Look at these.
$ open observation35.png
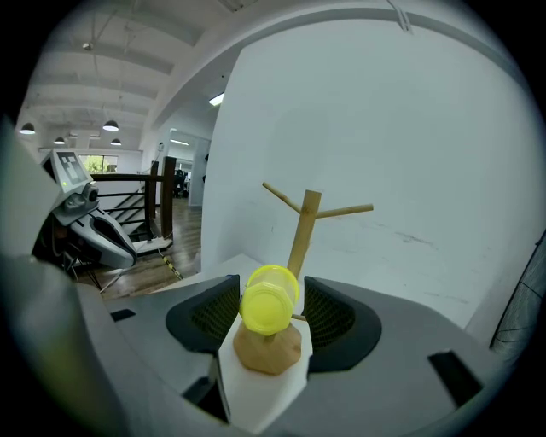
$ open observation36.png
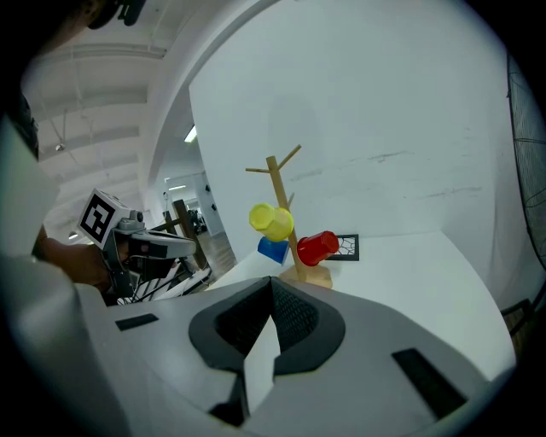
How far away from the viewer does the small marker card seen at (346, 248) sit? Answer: About 40.9 centimeters from the camera.
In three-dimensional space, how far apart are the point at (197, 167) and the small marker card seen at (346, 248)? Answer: Approximately 502.8 centimeters.
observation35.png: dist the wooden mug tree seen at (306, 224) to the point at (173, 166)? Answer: Just about 198.4 centimeters.
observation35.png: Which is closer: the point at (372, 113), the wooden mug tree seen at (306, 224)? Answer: That's the wooden mug tree seen at (306, 224).
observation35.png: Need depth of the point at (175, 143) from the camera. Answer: 323.3 centimeters.
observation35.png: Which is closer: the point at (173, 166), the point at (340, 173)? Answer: That's the point at (340, 173).
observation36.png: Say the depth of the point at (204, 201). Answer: 442.9 centimeters, roughly.
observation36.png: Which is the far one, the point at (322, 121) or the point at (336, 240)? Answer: The point at (322, 121), by depth.
